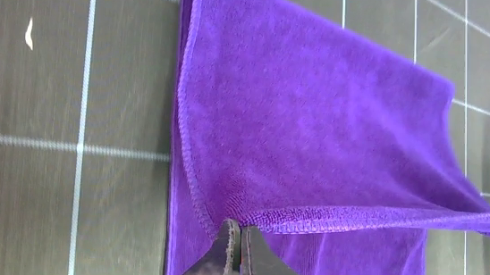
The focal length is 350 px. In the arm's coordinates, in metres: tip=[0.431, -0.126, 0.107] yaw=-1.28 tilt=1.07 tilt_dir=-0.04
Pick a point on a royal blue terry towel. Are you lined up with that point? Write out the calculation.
Royal blue terry towel: pixel (310, 132)
Spot straight below the gripper: (169, 229)
Error right in the picture ≈ 0.108 m
Error up in the picture ≈ 0.076 m
Picture right, in the arm's axes = (cos(yaw), sin(yaw)) = (cos(-1.28), sin(-1.28)) = (0.287, -0.958)
Picture up, in the arm's axes = (-sin(yaw), cos(yaw)) = (0.958, 0.287)
Move = error right × picture right + error up × picture up = 0.108 × (0.287, -0.958) + 0.076 × (0.958, 0.287) = (0.104, -0.082) m
Goal = tip + move = (0.431, -0.126) + (0.104, -0.082) = (0.535, -0.208) m
Length of the move = √(0.104² + (-0.082)²) = 0.132 m
Lined up (within 0.02 m)? 0.132 ≥ 0.02, so no
